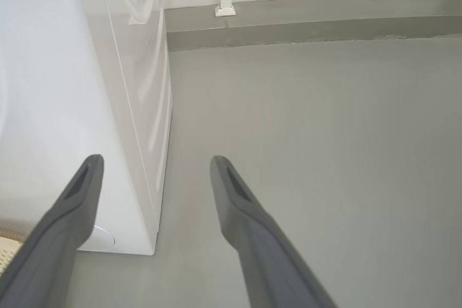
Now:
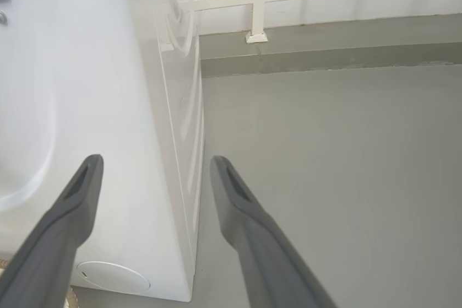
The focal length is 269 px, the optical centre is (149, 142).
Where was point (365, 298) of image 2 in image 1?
[310, 246]
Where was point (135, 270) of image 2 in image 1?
[99, 226]
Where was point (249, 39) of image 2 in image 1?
[218, 12]
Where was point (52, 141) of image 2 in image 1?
[5, 94]
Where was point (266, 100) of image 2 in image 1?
[232, 72]
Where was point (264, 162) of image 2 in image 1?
[227, 130]
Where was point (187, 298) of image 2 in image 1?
[150, 251]
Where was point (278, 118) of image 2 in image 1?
[243, 89]
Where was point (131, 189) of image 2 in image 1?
[87, 142]
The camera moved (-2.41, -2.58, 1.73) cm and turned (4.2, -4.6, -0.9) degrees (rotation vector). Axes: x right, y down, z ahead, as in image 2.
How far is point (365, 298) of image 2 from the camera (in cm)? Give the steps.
Same point in image 1: (310, 246)
Lens distortion: too large to triangulate
Estimated depth ≈ 38.7 cm
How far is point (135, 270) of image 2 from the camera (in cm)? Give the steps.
Same point in image 1: (99, 226)
Lens distortion: small
Without the rotation = (99, 226) rotated by (-4.2, 4.6, 0.9) degrees = (119, 246)
Disparity in y = 246 − 270 = -24 px
Pixels from centre = 246 − 142 = 104 px
Depth = (focal length × move down − pixels from centre × move ahead) / disparity = (269 × (-2.58) − 104 × 1.73) / (-24) = (-694.02 − 179.92) / (-24) = -873.94 / (-24) = 36.4 cm
